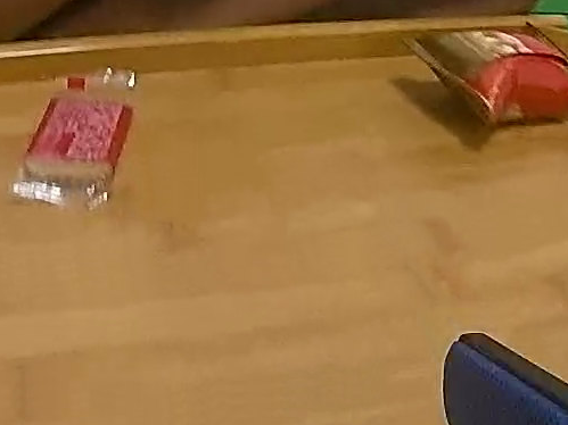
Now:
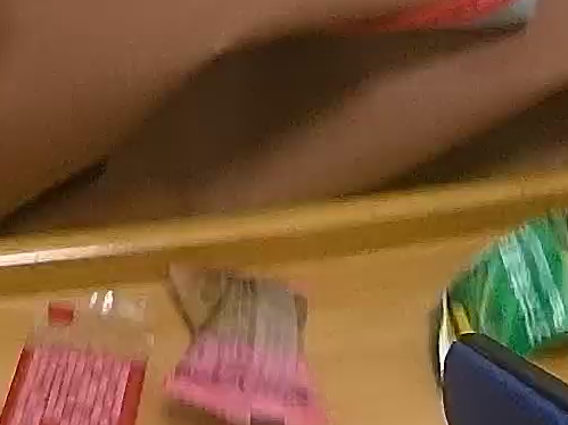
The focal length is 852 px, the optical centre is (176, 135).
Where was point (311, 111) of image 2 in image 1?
out of view
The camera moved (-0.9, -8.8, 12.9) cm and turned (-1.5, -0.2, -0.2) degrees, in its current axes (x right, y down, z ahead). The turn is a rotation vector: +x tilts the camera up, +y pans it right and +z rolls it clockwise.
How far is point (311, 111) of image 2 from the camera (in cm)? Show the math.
In image 1: out of view, so can't triangulate
Depth by eye ≈ 28.5 cm
